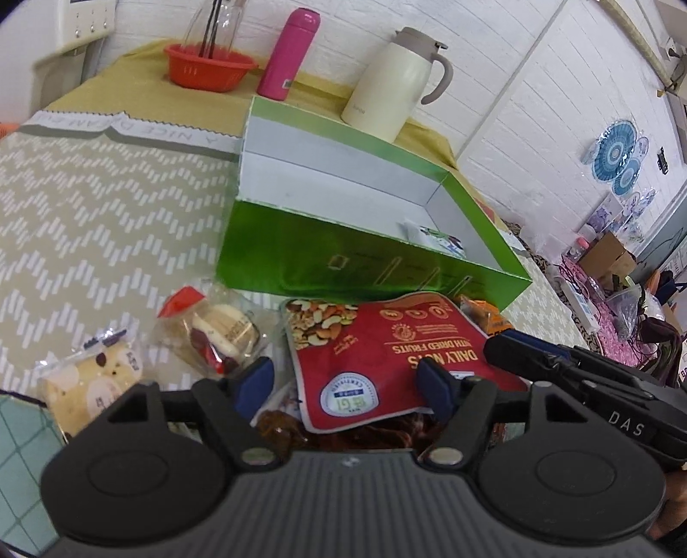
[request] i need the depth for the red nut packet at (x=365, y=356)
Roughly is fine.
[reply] I'd estimate 17 cm.
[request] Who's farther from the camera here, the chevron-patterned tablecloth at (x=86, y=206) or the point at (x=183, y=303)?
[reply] The chevron-patterned tablecloth at (x=86, y=206), it's more distant.
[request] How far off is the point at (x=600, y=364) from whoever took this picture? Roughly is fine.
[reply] The camera is 17 cm from the point at (x=600, y=364).
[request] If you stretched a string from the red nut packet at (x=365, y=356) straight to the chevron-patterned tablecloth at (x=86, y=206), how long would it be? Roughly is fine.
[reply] Somewhere around 24 cm.
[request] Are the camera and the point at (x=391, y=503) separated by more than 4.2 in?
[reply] no
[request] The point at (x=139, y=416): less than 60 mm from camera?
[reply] no
